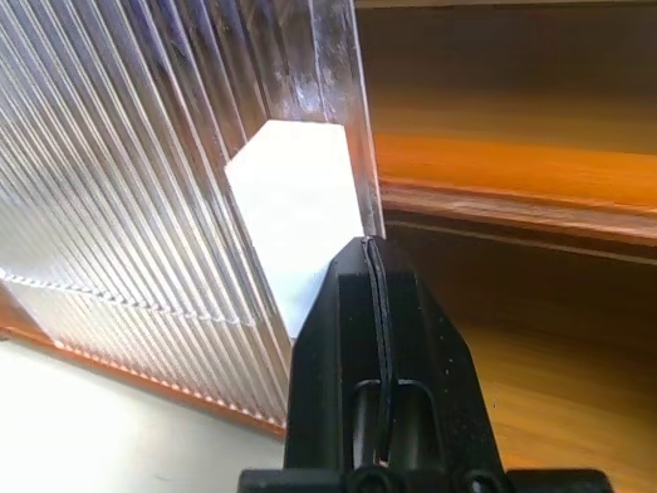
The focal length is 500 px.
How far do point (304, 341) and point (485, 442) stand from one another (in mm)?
30

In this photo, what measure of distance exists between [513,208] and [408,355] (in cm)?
19.0

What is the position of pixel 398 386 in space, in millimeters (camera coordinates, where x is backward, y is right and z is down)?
(-71, 10, 20)

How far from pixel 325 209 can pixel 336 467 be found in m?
0.052

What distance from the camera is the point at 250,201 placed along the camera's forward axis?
0.345 feet

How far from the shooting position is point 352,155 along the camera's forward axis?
10.1 centimetres

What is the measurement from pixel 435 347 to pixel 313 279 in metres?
0.040

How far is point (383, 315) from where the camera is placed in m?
0.081

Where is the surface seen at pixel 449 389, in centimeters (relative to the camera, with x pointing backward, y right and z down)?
(-7.1, 1.7, 2.0)

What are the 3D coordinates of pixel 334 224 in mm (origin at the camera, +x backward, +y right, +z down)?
(-103, 1, -5)

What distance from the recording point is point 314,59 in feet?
0.312

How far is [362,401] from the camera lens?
0.237ft

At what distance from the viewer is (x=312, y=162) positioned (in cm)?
10.0

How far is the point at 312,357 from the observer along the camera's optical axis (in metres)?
0.076

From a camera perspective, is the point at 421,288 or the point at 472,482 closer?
the point at 472,482

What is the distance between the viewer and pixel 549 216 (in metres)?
0.240

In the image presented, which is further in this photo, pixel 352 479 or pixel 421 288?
pixel 421 288

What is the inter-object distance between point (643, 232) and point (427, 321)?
7.77 inches

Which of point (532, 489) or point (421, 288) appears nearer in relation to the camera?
point (532, 489)

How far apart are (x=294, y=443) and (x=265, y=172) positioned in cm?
5.4

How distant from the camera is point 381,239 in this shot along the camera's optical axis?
0.346 feet
